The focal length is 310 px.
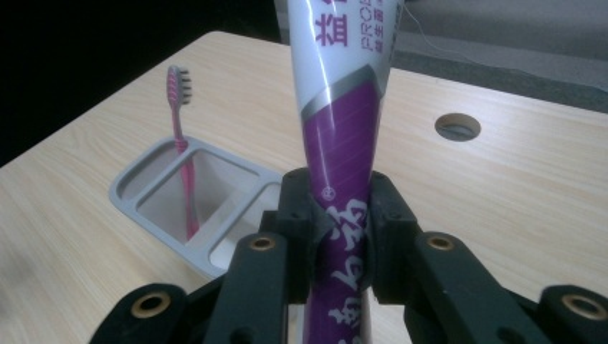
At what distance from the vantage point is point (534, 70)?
1.308 m

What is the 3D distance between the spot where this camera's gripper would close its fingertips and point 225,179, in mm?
159

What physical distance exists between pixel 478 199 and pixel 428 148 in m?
0.079

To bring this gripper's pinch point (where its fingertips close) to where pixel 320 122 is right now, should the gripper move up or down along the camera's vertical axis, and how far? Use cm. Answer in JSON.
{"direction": "up", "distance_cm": 2.2}

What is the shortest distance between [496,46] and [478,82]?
0.296 m

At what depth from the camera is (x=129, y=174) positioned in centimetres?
24.4

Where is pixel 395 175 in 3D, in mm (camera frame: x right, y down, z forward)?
(100, 3, 336)

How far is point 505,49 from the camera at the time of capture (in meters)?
1.435

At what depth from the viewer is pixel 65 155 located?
462 mm

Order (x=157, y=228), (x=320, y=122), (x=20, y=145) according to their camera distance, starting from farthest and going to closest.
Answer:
(x=20, y=145) → (x=157, y=228) → (x=320, y=122)

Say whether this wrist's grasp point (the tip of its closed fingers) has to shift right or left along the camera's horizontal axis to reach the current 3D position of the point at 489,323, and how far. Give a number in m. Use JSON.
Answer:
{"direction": "right", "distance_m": 0.021}

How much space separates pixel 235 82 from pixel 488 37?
1.518 meters

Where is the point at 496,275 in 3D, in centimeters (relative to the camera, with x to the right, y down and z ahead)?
(16.0, 8.5, 25.5)

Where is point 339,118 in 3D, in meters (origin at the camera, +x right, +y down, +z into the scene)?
(0.010, -0.014, 0.082)

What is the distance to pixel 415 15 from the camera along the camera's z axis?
1.750 m

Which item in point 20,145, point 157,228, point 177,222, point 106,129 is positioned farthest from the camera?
point 20,145

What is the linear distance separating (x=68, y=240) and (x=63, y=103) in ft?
1.520

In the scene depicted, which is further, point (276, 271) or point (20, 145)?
point (20, 145)

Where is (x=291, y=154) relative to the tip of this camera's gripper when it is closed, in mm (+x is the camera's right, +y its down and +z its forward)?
(-22, -32, 272)

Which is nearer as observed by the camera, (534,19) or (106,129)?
(106,129)

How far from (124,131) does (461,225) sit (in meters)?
0.475

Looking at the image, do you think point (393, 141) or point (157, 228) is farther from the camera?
point (393, 141)

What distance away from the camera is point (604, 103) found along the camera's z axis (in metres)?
1.129

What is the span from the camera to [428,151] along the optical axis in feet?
1.143

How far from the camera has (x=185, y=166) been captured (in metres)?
0.253

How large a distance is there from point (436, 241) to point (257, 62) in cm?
52.3

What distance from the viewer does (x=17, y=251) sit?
14.21 inches
